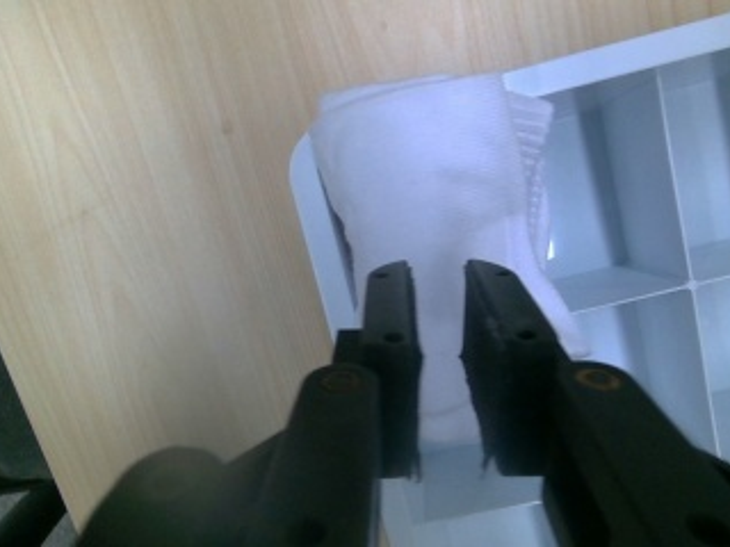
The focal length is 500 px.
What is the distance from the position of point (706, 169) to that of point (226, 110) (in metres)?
0.219

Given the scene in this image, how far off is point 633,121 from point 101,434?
0.292 meters

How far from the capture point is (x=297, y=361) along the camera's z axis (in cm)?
25.0

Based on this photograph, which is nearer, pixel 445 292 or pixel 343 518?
pixel 343 518

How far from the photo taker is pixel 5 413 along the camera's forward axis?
33.8 cm

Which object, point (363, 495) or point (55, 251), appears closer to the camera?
point (363, 495)

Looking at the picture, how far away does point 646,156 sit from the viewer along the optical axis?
0.589 feet

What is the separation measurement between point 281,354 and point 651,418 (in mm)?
205

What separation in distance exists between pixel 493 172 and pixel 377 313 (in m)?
0.062

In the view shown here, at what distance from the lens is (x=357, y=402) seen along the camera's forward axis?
68 millimetres

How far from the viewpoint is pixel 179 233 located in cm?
24.4

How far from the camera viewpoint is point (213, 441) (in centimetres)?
26.2

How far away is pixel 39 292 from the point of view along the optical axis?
256mm

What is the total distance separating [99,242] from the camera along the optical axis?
0.248 m

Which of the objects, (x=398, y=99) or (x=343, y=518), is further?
(x=398, y=99)

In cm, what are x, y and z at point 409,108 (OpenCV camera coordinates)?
(1.2, -4.4, 13.1)

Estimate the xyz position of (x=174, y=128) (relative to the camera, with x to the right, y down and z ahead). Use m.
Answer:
(-0.088, -0.067, 0.235)
